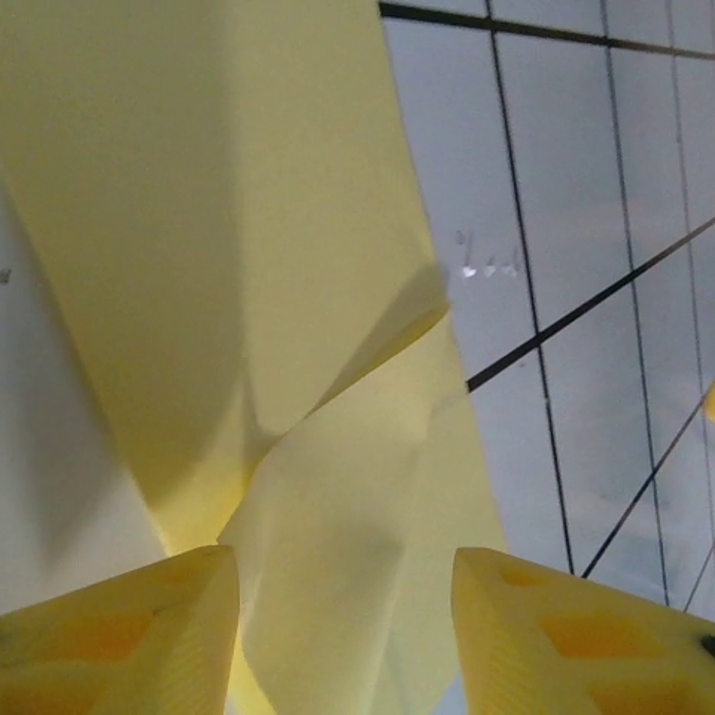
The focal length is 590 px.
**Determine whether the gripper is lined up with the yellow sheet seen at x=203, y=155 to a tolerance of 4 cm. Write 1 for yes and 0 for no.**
0

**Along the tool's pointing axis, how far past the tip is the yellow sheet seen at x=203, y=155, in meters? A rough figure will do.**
0.04

